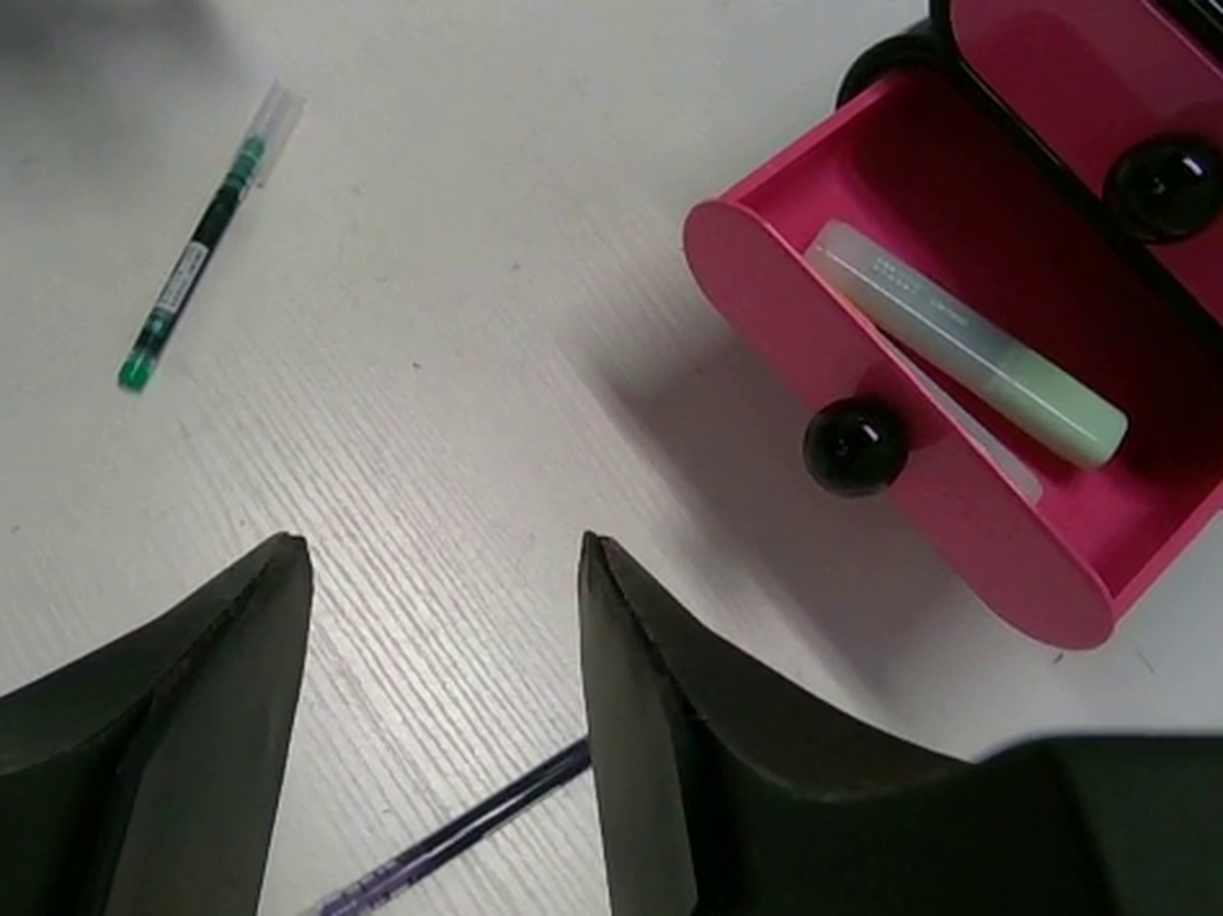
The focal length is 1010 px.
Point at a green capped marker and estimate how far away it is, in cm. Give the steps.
Pixel: (963, 344)
Opposite edges: (815, 243), (1117, 451)
Size in the image = sqrt((1117 - 815)**2 + (451 - 243)**2) = 367 px
Real size ~ 11.7 cm
Distance from the camera = focal length * real size / size in the image = 1010 * 11.7 / 367 = 32.2 cm
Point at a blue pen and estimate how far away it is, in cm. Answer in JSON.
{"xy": [447, 839], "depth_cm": 31.7}
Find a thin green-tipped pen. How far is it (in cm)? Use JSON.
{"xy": [202, 246], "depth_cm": 37.3}
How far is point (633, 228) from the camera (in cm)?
42.5
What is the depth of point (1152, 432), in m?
0.334
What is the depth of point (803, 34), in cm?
49.3
